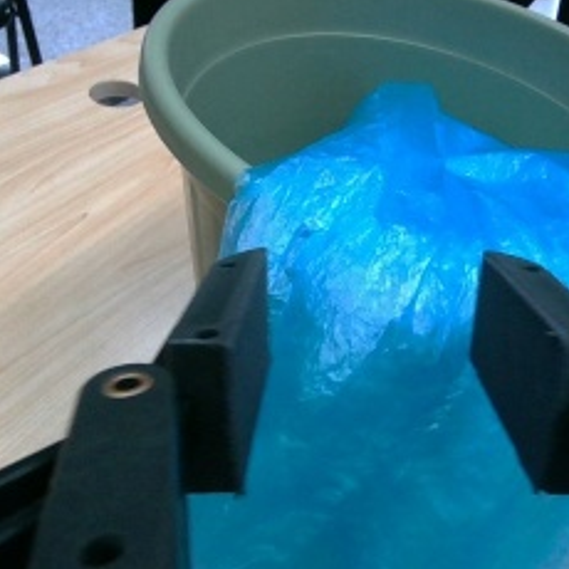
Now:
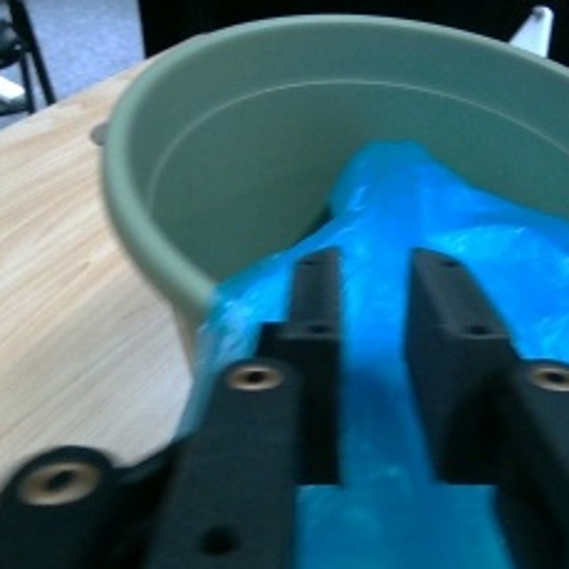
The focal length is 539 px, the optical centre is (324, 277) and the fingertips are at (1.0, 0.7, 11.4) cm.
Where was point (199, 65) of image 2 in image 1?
[221, 2]
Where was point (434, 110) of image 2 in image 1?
[445, 69]
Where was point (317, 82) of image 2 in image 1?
[331, 34]
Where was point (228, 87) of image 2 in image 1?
[248, 28]
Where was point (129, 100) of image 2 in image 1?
[163, 24]
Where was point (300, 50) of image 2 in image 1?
[317, 0]
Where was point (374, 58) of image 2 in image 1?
[389, 14]
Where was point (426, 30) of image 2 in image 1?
out of view
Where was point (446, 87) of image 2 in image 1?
[459, 48]
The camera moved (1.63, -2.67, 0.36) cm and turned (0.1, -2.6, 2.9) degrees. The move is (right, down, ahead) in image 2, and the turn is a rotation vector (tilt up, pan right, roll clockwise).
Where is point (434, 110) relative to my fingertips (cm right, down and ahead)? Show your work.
Same point in image 1: (445, 69)
Lens distortion: small
Without the rotation = (445, 69) rotated by (-0.1, 2.6, -2.9) degrees = (460, 61)
Parallax in y = 61 - 110 = -49 px
Pixels from centre = 61 - 277 = -216 px
Depth = (focal length · move down - pixels from centre · move ahead) / parallax = (539 · (-2.67) - (-216) · 0.36) / (-49) = (-1439.13 - (-77.76)) / (-49) = -1361.37 / (-49) = 27.8 cm
Right of the camera = (x - centre x) · depth / focal length = (434 - 324) · 27.8 / 539 = 5.7 cm
Down from the camera = (y - centre y) · depth / focal length = (110 - 277) · 27.8 / 539 = -8.6 cm
Offset = (right, down, depth) - fingertips = (5.7, -8.6, 27.8) - (1.0, 0.7, 11.4) = (4.7, -9.3, 16.4) cm
Is that point where the fingertips would close? no
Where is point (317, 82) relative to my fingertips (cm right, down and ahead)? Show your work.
Same point in image 1: (331, 34)
Lens distortion: small
Without the rotation = (331, 34) rotated by (-0.1, 2.6, -2.9) degrees = (343, 34)
Parallax in y = 34 - 82 = -48 px
Pixels from centre = 34 - 277 = -243 px
Depth = (focal length · move down - pixels from centre · move ahead) / parallax = (539 · (-2.67) - (-243) · 0.36) / (-48) = (-1439.13 - (-87.48)) / (-48) = -1351.65 / (-48) = 28.2 cm
Right of the camera = (x - centre x) · depth / focal length = (317 - 324) · 28.2 / 539 = -0.4 cm
Down from the camera = (y - centre y) · depth / focal length = (82 - 277) · 28.2 / 539 = -10.2 cm
Offset = (right, down, depth) - fingertips = (-0.4, -10.2, 28.2) - (1.0, 0.7, 11.4) = (-1.4, -10.9, 16.8) cm
Is that point where the fingertips would close? no
